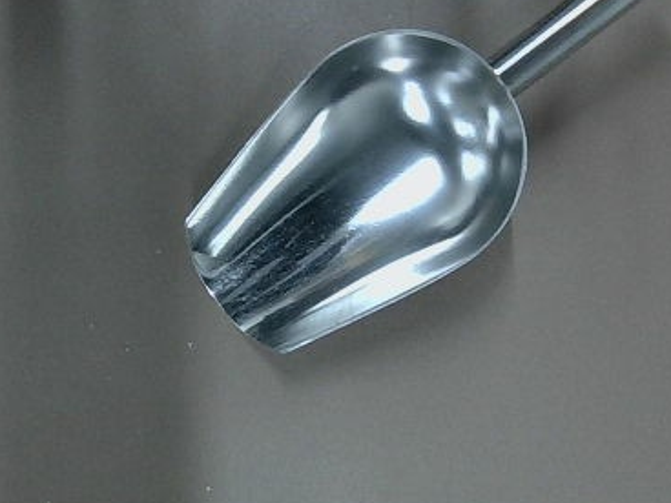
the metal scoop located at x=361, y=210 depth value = 35 cm
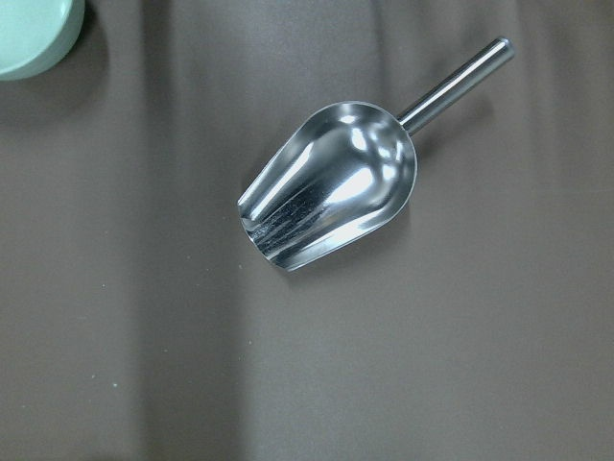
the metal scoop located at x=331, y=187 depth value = 35 cm
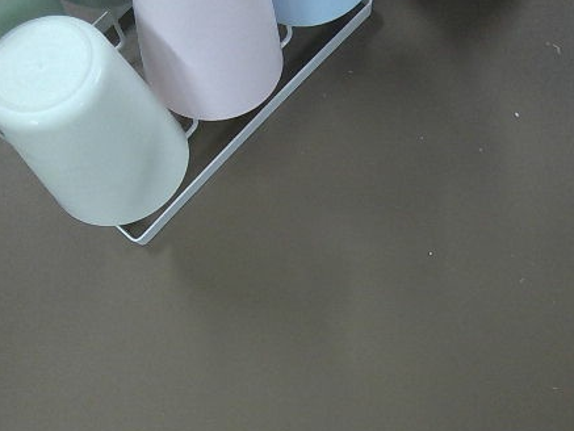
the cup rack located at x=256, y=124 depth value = 41 cm
